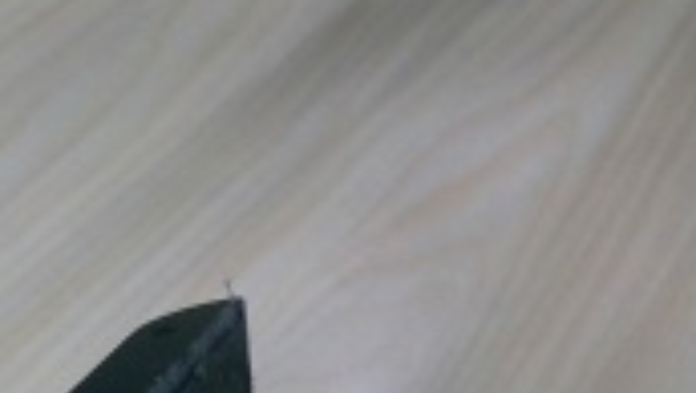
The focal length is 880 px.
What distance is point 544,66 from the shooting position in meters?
0.281

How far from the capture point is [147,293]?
0.791 ft

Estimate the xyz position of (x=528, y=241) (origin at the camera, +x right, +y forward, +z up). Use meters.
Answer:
(0.050, 0.240, -0.012)

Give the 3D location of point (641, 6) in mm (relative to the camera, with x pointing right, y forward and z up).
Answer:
(100, 296, 65)

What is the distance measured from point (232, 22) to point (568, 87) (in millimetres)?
112

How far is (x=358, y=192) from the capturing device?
256 millimetres

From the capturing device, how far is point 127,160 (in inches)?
10.68

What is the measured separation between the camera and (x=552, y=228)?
9.51 inches

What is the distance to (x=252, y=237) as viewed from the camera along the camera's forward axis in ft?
0.819

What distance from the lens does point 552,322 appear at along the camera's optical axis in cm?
22.3

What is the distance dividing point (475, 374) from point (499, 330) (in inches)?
0.57

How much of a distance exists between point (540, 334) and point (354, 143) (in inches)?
3.28

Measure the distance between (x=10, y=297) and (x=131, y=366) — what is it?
0.175 m

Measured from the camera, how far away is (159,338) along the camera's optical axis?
8.9 centimetres

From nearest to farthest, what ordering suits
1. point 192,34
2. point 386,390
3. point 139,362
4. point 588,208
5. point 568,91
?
point 139,362, point 386,390, point 588,208, point 568,91, point 192,34

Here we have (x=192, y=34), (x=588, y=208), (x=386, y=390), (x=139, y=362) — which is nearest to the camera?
(x=139, y=362)

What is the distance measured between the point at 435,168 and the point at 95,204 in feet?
0.316

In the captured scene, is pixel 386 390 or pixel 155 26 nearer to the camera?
pixel 386 390

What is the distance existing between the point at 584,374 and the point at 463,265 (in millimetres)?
45

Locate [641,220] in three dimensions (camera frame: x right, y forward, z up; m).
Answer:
(0.083, 0.240, -0.006)

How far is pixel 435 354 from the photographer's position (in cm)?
22.1

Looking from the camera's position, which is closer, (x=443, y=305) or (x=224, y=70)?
(x=443, y=305)
